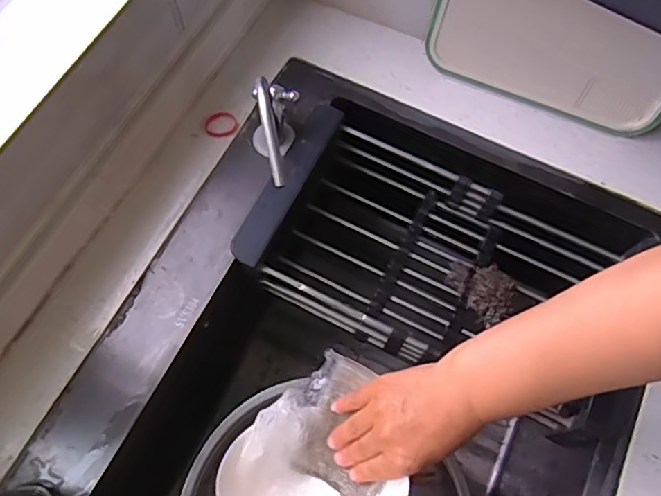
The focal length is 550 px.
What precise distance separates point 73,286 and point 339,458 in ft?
0.942

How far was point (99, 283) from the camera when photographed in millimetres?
512

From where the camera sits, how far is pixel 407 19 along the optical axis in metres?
0.613

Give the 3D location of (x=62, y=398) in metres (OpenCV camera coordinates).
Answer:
(-0.230, 0.129, 0.476)

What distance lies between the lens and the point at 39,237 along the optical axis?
49.7cm

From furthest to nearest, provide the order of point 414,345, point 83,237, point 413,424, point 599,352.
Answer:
point 414,345, point 83,237, point 413,424, point 599,352

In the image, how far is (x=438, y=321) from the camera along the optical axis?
0.587 metres

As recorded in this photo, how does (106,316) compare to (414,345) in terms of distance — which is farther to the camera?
(414,345)

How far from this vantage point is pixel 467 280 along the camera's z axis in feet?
1.954

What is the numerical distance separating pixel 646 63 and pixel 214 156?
1.370ft

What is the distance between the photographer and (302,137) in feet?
1.889

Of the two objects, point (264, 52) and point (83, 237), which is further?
point (264, 52)

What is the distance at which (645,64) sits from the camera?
0.507 m

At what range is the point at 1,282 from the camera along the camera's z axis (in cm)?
47.6

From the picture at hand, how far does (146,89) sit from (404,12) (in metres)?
0.286

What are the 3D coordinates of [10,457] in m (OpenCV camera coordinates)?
(-0.262, 0.171, 0.453)

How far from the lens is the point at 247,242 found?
533 millimetres

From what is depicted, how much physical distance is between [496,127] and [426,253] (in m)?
0.154

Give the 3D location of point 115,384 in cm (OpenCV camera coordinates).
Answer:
(-18.8, 11.9, 48.3)

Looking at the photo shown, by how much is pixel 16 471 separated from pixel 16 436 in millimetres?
27

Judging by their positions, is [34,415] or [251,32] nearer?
[34,415]

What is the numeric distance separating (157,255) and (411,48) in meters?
0.357

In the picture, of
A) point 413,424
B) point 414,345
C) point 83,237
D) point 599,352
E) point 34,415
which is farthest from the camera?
point 414,345
